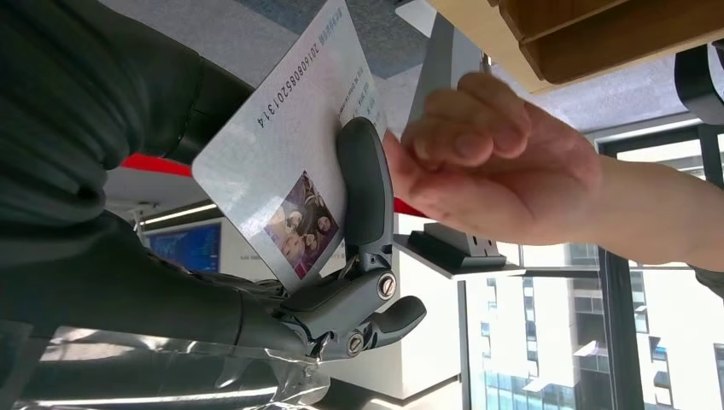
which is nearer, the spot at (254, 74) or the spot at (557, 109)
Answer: the spot at (254, 74)
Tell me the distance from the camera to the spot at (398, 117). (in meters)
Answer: 2.64 metres
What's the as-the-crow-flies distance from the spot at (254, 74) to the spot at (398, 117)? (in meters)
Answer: 1.05 metres
